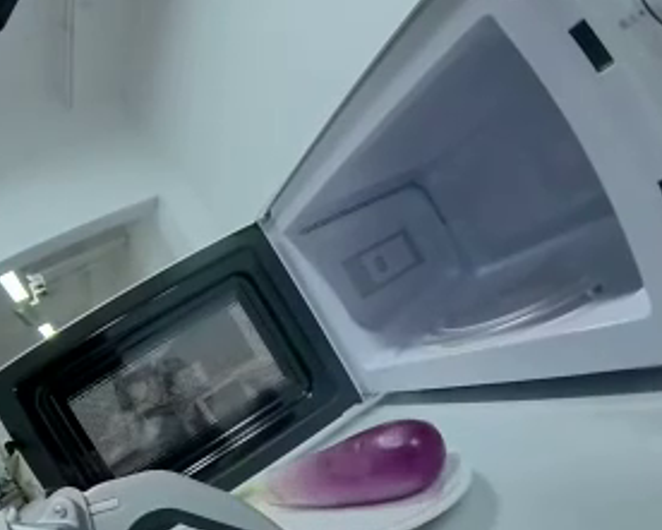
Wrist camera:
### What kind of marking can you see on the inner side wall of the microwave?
There is a rectangular outline on the inner side wall.

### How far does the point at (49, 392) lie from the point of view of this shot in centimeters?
Estimated at 27.8 cm.

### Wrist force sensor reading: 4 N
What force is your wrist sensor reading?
4 N

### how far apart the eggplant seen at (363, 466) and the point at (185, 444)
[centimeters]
That's roughly 22.3 cm.

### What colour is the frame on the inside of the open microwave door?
The frame on the inside of the door is black.

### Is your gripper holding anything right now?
No, my gripper doesn't appear to be holding anything.

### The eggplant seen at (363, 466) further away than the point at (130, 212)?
No

